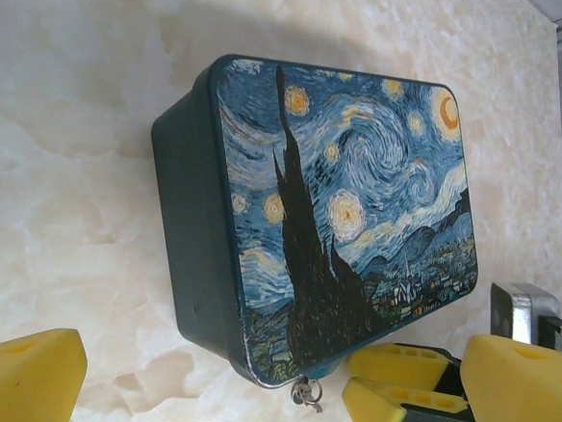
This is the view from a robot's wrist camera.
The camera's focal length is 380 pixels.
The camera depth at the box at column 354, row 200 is 17.6 centimetres.
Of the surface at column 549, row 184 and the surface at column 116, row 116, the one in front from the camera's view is the surface at column 116, row 116.
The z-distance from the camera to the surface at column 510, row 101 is 46.8 centimetres.
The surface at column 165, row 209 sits 19.2 centimetres from the camera.
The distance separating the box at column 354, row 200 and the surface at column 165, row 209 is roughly 9.5 centimetres.
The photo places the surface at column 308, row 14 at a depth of 27.3 centimetres.
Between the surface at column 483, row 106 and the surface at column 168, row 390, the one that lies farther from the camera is the surface at column 483, row 106.
